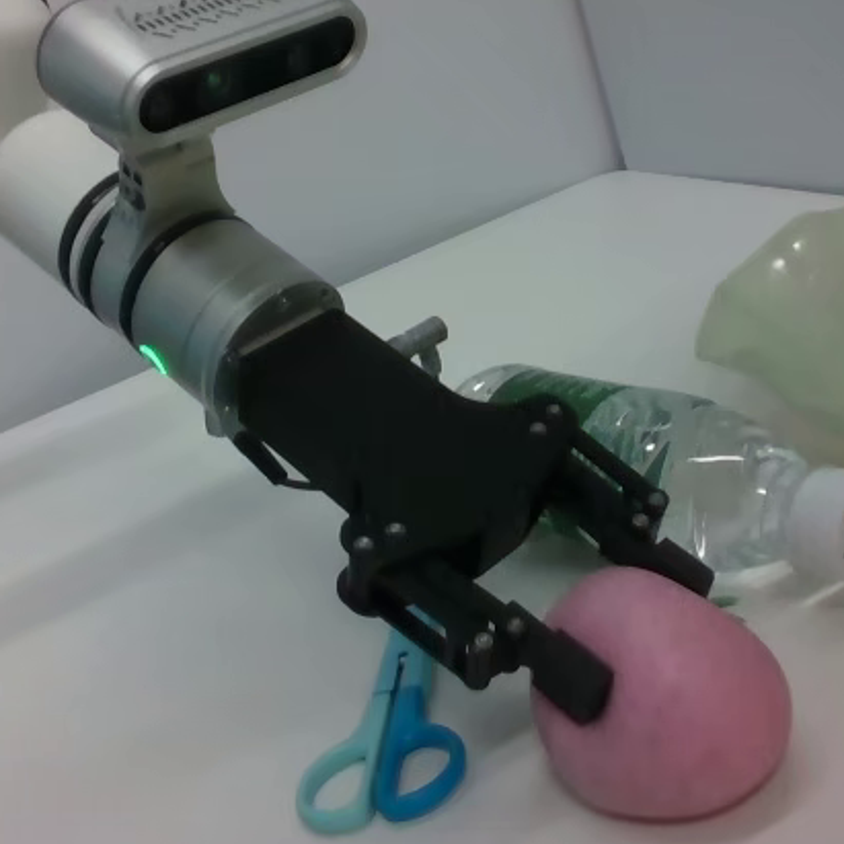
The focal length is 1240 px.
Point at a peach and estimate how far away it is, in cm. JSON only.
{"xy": [666, 697], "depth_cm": 30.5}
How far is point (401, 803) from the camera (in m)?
0.353
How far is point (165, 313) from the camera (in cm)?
38.1
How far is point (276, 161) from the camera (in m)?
0.880
